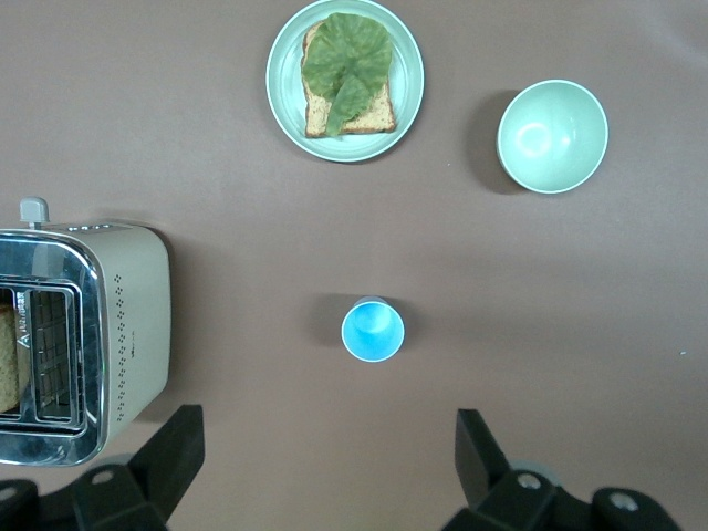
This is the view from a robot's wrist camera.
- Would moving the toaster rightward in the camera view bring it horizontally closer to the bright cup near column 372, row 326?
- Yes
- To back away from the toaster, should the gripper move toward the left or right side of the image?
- Right
